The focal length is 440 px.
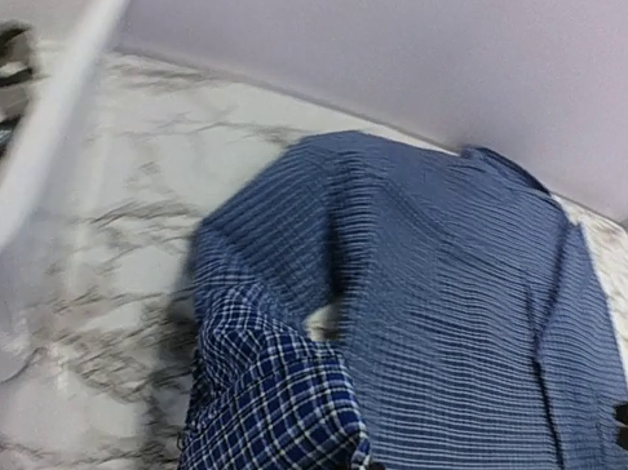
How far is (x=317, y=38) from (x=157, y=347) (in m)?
0.357

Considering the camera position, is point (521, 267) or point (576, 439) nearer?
point (576, 439)

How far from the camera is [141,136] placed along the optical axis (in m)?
0.357

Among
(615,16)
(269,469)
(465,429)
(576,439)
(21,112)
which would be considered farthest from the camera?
(615,16)

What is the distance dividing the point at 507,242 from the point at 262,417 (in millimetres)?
440

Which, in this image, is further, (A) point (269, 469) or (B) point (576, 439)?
(B) point (576, 439)

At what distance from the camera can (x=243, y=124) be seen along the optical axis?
0.420 metres

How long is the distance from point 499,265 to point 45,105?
0.443 m

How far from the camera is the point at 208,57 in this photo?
45.2cm

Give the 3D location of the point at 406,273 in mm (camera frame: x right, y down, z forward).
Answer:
(81, 33, 374)

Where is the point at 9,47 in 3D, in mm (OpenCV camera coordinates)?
(-260, -160, 287)

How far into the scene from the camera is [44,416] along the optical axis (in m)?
0.207

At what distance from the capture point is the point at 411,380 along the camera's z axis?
1.032 feet

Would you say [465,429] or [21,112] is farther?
[465,429]

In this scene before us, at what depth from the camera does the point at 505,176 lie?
1.872 ft

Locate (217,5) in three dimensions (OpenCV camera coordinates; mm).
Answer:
(-103, -236, 403)

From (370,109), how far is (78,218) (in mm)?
376

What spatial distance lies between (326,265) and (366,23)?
280mm

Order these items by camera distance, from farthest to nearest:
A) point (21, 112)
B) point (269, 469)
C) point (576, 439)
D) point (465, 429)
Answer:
point (576, 439), point (465, 429), point (21, 112), point (269, 469)

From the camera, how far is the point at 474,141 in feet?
1.944

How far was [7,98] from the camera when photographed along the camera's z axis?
0.838 ft

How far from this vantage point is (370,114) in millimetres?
540

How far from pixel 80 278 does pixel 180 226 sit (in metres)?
0.087
